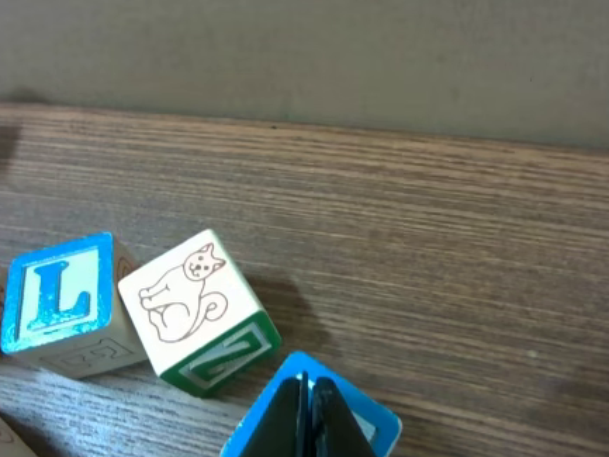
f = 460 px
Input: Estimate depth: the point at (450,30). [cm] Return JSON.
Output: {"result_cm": 14.2}
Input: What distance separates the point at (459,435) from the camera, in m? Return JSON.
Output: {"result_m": 0.124}
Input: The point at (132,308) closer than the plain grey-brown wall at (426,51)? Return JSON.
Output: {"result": true}
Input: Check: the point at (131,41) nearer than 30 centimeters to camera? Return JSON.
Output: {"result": true}
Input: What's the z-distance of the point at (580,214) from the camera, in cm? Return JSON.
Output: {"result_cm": 15.5}
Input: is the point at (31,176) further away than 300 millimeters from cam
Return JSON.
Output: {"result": false}
